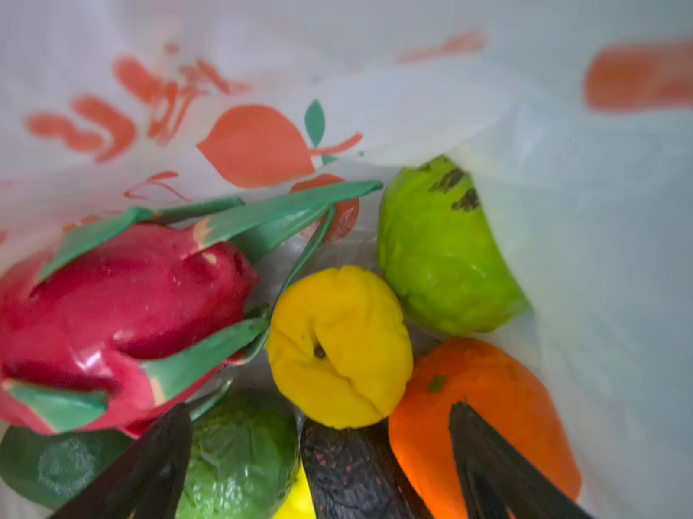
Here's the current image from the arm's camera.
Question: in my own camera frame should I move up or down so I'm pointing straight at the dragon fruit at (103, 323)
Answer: Up

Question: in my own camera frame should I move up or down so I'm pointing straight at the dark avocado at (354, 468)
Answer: Down

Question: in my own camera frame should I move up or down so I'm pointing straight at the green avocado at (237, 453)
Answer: Down

